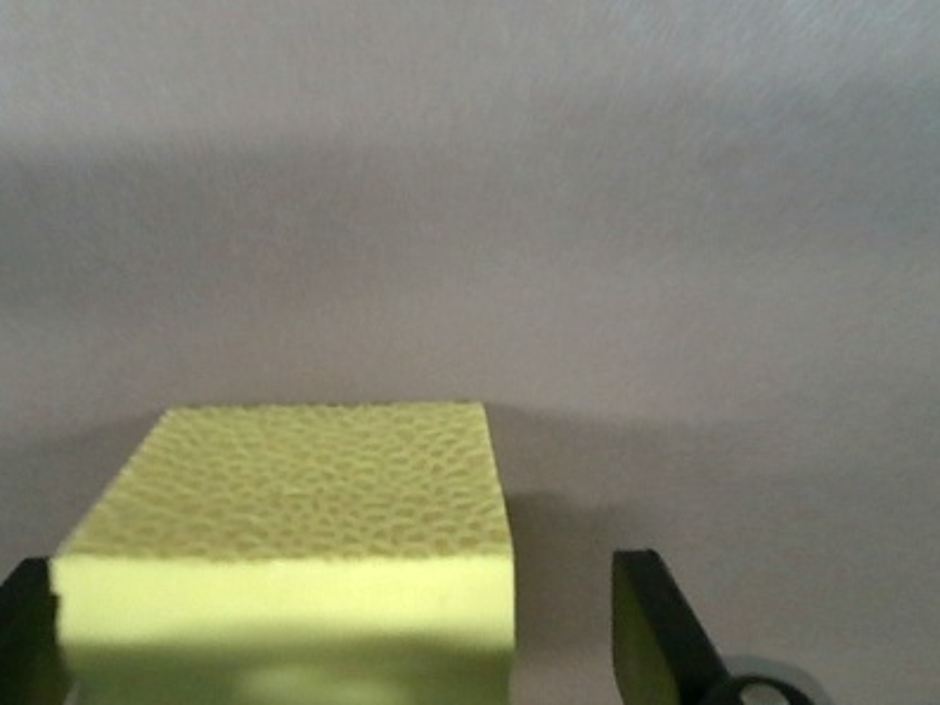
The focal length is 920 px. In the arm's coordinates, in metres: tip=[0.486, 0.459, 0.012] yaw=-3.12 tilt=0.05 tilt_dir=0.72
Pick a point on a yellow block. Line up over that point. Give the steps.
Yellow block: pixel (294, 587)
Going straight down, the gripper lands at: (345, 566)
Offset right in the image ≈ -0.001 m
Offset up in the image ≈ 0.024 m, after correcting for the viewing angle (in raw pixels, the point is below the landing spot)
Image right, in the arm's axes = (cos(yaw), sin(yaw)) = (cos(-3.12), sin(-3.12)) = (-1.000, -0.022)
Image up, in the arm's axes = (-sin(yaw), cos(yaw)) = (0.022, -1.000)
Move = offset right × image right + offset up × image up = -0.001 × (-1.000, -0.022) + 0.024 × (0.022, -1.000) = (0.002, -0.024) m
Target = tip + move = (0.486, 0.459) + (0.002, -0.024) = (0.488, 0.435) m
Length of the move = √(0.002² + (-0.024)²) = 0.024 m
Lined up to begin with (within 0.02 m)? 0.024 ≥ 0.02, so no
